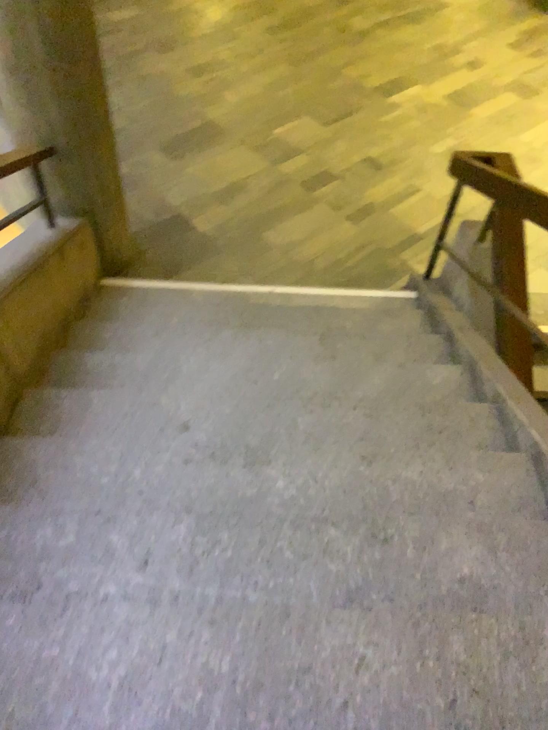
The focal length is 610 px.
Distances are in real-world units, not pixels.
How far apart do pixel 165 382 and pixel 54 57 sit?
5.06 ft

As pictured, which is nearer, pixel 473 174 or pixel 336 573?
pixel 336 573

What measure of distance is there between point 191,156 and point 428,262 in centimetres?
213

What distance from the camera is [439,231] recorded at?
3635 mm

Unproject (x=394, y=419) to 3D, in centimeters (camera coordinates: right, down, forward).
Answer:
(49, 25, 245)

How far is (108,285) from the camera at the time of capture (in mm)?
3713

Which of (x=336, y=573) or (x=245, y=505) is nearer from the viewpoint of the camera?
(x=336, y=573)

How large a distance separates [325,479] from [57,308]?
1.67m

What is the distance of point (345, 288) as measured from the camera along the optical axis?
156 inches

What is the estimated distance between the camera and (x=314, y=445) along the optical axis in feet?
7.41

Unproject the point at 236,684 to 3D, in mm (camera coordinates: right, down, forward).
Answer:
(-81, 733, 1356)

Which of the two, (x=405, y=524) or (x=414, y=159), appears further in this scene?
(x=414, y=159)

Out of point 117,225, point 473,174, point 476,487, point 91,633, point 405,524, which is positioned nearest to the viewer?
point 91,633

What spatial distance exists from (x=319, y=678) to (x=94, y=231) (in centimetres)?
280

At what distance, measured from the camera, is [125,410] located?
8.07 ft

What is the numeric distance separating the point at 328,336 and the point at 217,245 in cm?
137

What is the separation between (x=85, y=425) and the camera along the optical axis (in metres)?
2.34

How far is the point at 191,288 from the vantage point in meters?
3.74

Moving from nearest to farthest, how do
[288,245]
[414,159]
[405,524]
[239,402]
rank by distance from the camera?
[405,524]
[239,402]
[288,245]
[414,159]

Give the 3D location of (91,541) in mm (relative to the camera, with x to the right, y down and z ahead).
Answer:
(-526, 535, 1755)

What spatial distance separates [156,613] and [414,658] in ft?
2.07

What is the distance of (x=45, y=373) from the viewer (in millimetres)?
2686

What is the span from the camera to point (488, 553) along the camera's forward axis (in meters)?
1.77
